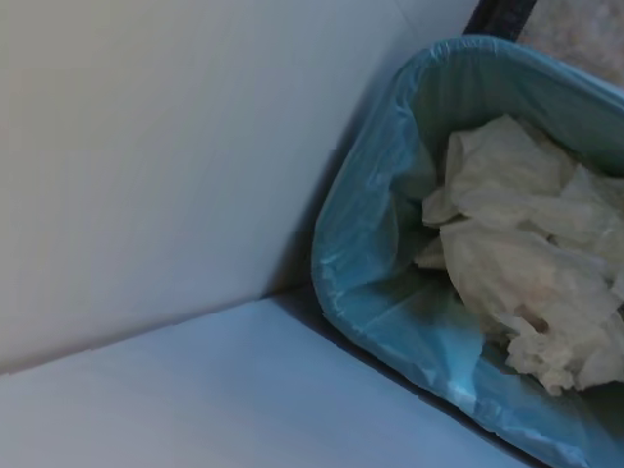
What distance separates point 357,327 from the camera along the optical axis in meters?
0.607

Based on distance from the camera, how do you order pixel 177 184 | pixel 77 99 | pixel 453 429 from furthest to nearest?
pixel 453 429 > pixel 177 184 > pixel 77 99

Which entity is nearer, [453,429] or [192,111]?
[192,111]

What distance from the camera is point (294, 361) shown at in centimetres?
53.8

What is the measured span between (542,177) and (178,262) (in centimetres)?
44.9

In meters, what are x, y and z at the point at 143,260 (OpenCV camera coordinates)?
(-0.087, 0.014, 0.405)

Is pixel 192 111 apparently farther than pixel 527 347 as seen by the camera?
No

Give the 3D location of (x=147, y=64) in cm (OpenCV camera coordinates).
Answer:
(-6.7, -6.9, 31.4)

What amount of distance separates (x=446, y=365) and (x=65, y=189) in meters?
0.402

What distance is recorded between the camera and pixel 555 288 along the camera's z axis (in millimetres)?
769

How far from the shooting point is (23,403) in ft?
1.092

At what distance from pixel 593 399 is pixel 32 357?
1.839 ft

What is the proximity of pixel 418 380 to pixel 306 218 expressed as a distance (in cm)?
15.8

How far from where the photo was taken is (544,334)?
0.769m

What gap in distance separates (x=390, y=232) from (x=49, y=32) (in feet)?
1.538

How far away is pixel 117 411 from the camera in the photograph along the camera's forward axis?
36.7cm

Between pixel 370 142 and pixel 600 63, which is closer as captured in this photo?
pixel 370 142

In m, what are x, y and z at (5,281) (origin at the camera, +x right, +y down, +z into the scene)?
(-0.120, 0.019, 0.309)

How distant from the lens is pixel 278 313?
60.5 centimetres

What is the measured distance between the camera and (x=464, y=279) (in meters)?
0.781

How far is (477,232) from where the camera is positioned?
0.766 meters

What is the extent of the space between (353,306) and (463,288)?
194 mm

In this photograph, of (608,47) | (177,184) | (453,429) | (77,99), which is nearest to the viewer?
(77,99)
